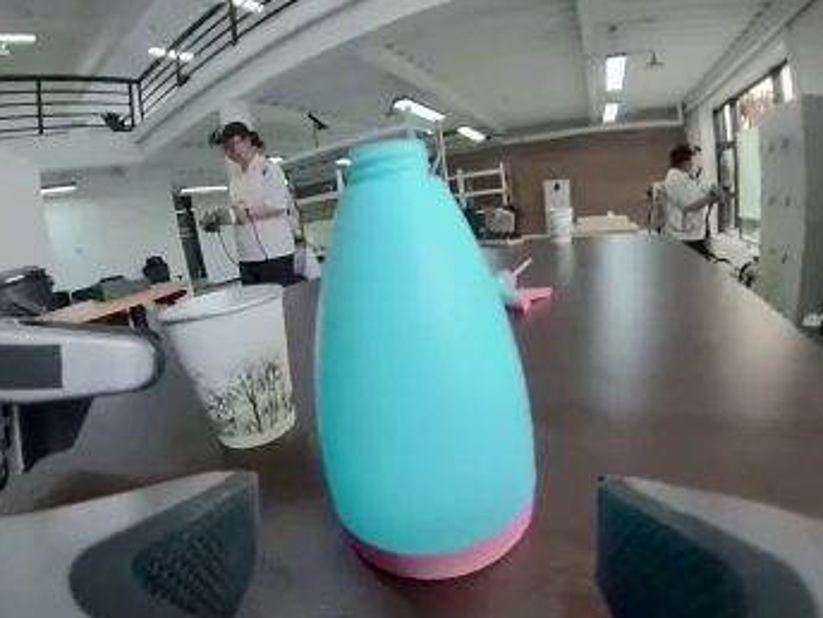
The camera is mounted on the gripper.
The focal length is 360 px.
In terms of depth, which comes first from the camera: the container or the cup?
Answer: The container.
Does the container fit in 3 cm of space side to side? Reply YES or NO.
Answer: NO.
What is the Euclidean distance between the cup @ (235, 365) and the container @ (424, 370)? Give it in cm.
Answer: 13.8 cm.
